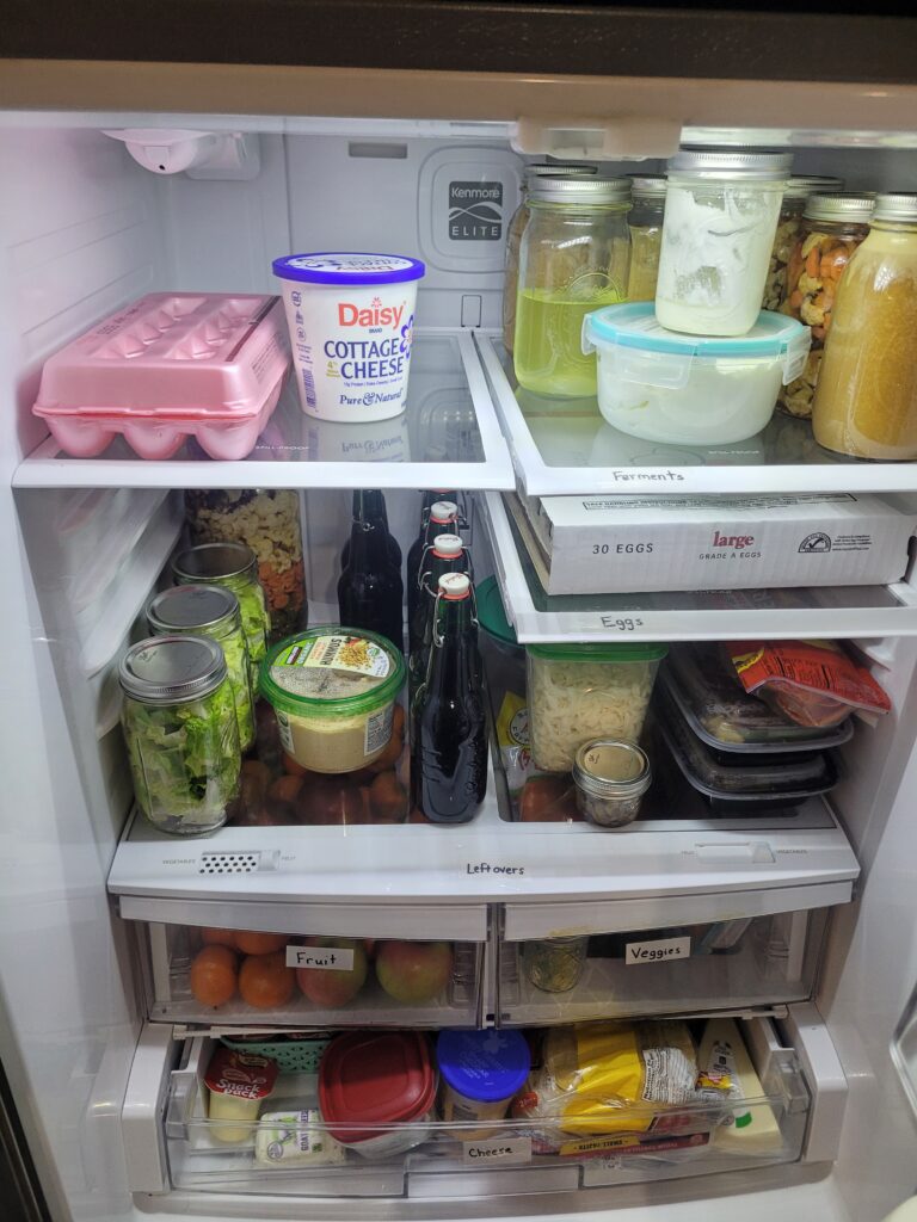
deeper of the blue tub lid at <659, 339> and the yellow cheese package at <620, 1085> = the yellow cheese package
distance camera to the pink egg carton = 91.6 centimetres
range to the dark brown liquid bottle at <450, 715> = 108.9 centimetres
straight-line distance the glass mason jar at <819, 281> to the blue tub lid at <659, 339> = 16.4 centimetres
the round plastic food container at <691, 375> to the pink egg carton at <168, 376> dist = 38.2 centimetres
